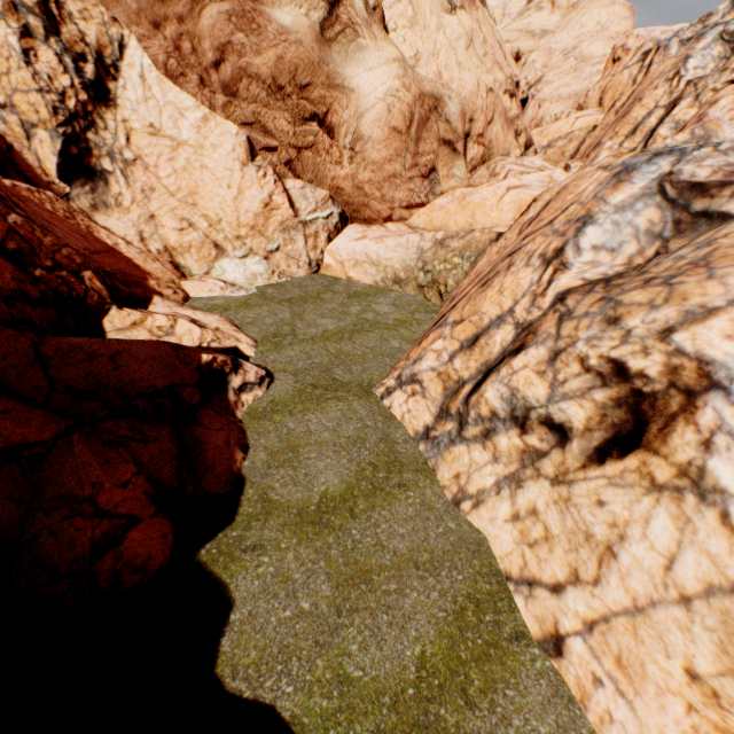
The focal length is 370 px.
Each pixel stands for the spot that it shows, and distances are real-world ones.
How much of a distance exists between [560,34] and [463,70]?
4794 centimetres

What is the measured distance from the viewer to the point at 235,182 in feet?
51.7

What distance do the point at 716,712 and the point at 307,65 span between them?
21174 mm

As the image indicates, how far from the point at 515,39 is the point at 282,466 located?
7901 cm

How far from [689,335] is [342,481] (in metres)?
6.04

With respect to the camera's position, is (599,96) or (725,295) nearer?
(725,295)

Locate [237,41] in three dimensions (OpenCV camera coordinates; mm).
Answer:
(-5172, -13033, 14711)

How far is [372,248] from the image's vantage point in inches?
686

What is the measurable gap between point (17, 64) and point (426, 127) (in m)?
16.3

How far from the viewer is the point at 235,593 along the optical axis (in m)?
5.46

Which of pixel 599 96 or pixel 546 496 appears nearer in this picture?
pixel 546 496

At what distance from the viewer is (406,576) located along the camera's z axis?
19.8ft

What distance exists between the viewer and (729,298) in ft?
15.1

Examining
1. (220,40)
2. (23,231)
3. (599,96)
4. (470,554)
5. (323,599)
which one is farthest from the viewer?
(599,96)

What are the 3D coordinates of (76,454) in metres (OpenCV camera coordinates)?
(-4.86, 1.47, 6.13)

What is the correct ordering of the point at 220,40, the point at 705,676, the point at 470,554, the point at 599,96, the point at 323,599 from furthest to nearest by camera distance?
the point at 599,96 → the point at 220,40 → the point at 470,554 → the point at 323,599 → the point at 705,676

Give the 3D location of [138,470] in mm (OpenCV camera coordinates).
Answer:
(-4077, 1849, 6539)

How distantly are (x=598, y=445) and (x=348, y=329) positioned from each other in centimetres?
912

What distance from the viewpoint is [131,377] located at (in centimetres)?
755

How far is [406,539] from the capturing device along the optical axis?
660cm

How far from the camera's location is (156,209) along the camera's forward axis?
14.8 m

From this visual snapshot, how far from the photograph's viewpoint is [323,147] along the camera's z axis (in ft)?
55.8

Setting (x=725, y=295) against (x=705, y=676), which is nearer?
(x=705, y=676)
